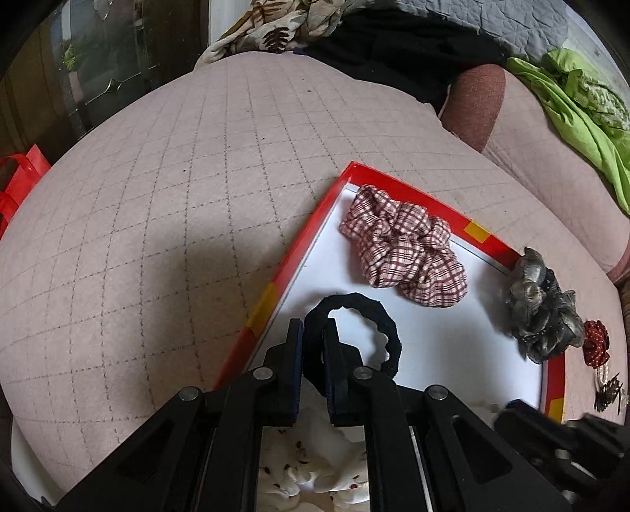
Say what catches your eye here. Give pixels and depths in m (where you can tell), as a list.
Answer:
- red dotted scrunchie [597,343]
- red plaid scrunchie [406,252]: 0.133 m
- pink quilted bed [177,197]: 0.173 m
- grey scrunchie [541,307]
- black hair tie [388,331]

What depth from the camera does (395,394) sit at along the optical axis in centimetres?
6.3

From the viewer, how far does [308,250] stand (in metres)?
0.15

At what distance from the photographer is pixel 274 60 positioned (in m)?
0.38

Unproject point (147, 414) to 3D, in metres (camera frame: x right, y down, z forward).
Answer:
(-0.092, 0.084, 0.091)

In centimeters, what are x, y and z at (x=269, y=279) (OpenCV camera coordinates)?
(-2.7, 1.0, 14.9)

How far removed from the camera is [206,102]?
268 mm

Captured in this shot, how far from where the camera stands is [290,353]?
9.2 cm

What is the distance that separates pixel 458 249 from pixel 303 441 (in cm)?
18.9

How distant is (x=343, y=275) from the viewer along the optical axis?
0.495ft

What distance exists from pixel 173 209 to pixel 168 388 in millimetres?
131

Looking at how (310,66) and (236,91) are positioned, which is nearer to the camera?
(236,91)

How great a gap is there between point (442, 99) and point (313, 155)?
41.7 cm

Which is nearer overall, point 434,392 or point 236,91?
point 434,392

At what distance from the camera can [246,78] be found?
322 millimetres

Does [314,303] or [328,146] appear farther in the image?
[328,146]

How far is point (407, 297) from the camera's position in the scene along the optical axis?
0.14m

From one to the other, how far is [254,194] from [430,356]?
0.571 feet
